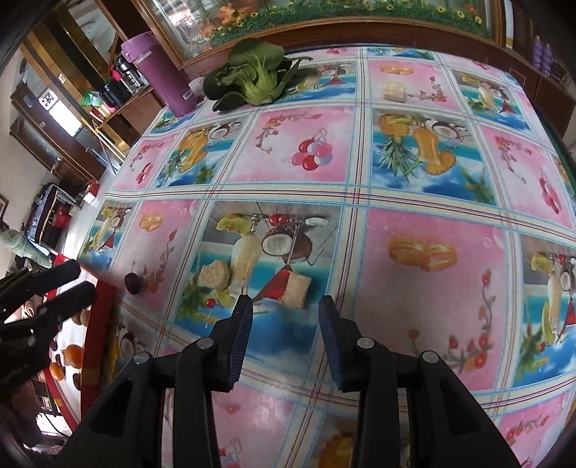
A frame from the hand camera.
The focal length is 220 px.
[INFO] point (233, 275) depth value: 175 millimetres
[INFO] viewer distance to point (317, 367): 128 millimetres
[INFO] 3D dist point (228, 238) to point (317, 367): 128 millimetres
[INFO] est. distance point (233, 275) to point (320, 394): 112 millimetres
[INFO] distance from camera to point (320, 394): 119 millimetres
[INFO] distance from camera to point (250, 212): 196 millimetres
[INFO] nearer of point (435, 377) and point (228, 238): point (435, 377)
